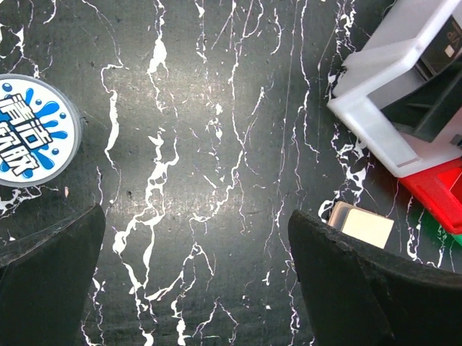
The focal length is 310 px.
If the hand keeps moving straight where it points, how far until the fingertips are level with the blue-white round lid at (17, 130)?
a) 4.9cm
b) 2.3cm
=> a
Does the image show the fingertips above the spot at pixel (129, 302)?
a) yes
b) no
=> a
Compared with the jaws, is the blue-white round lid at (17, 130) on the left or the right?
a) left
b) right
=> a
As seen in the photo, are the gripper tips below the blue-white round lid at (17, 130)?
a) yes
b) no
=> a
